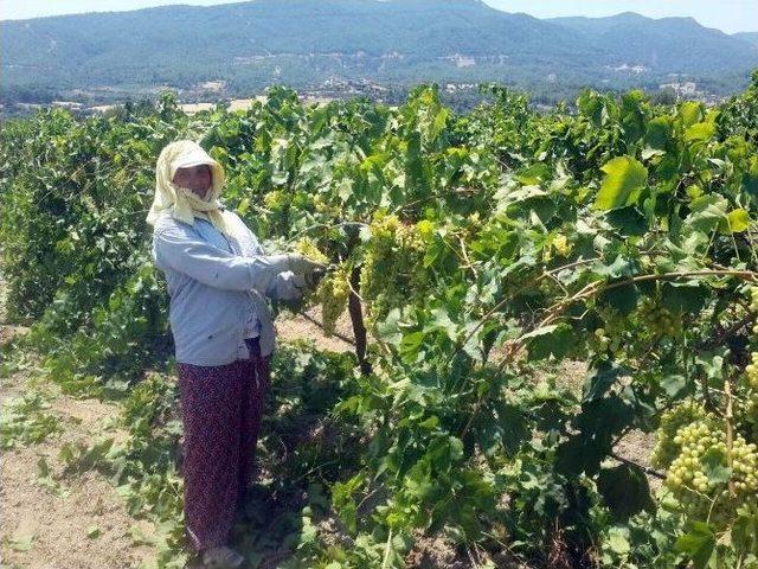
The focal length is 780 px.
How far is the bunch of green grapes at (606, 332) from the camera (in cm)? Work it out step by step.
Opposite edges: (603, 311), (603, 352)
Actual size ≈ 12.4 cm
Size in pixels = 352 - 311 = 41 px
Depth = focal length × actual size / size in pixels = 780 × 12.4 / 41 = 235.9 cm
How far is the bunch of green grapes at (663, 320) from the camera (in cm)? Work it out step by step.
Opposite edges: (638, 307), (680, 330)
Actual size ≈ 13.5 cm
Size in pixels = √((680 - 638)² + (330 - 307)²) = 48 px
Depth = focal length × actual size / size in pixels = 780 × 13.5 / 48 = 219.4 cm
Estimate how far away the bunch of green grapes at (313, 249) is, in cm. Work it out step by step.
Opposite edges: (297, 242), (329, 263)
Actual size ≈ 18.1 cm
Size in pixels = √((329 - 297)² + (263 - 242)²) = 38 px
Depth = focal length × actual size / size in pixels = 780 × 18.1 / 38 = 371.5 cm
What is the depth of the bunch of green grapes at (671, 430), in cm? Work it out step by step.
Opposite edges: (699, 402), (652, 465)
Actual size ≈ 21.9 cm
Size in pixels = √((699 - 652)² + (465 - 402)²) = 79 px
Depth = focal length × actual size / size in pixels = 780 × 21.9 / 79 = 216.2 cm
